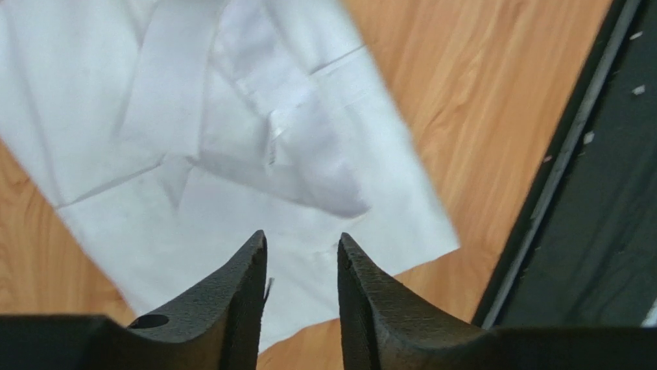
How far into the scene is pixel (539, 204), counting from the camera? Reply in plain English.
I'd say 333 mm.
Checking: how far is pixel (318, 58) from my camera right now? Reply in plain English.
Roughly 250 mm.
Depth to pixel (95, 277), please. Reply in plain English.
About 322 mm.
